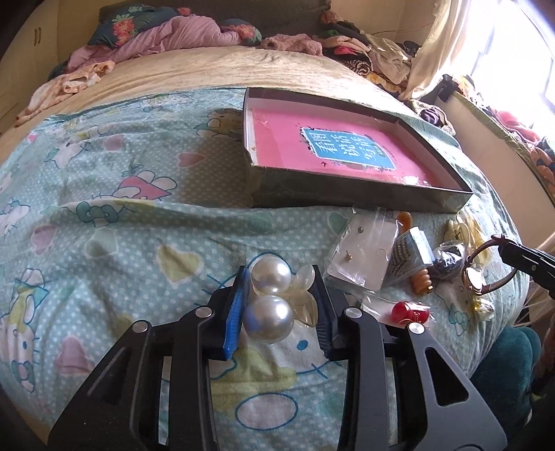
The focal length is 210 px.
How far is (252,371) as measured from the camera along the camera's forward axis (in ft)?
0.33

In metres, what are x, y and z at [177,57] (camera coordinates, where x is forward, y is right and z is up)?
(0.664, -0.440, 0.726)

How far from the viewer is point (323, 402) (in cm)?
9.2

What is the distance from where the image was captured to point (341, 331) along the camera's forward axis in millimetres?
72

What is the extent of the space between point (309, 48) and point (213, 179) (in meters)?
1.45

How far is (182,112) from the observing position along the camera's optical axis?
26.5 cm

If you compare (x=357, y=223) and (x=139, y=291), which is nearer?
(x=139, y=291)

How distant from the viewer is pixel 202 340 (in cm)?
6.7

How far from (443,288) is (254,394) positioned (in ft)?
0.65

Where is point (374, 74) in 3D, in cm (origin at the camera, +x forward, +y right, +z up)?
(126.4, 76.7, 116.2)

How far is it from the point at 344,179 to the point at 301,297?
0.10 metres

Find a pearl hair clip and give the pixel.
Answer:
(269, 295)

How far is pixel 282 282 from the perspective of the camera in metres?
0.11

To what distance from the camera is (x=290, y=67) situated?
0.64m

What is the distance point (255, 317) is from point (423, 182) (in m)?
0.29

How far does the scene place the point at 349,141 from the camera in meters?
0.27

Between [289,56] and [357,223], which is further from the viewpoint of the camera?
[289,56]

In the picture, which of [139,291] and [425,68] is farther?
[425,68]
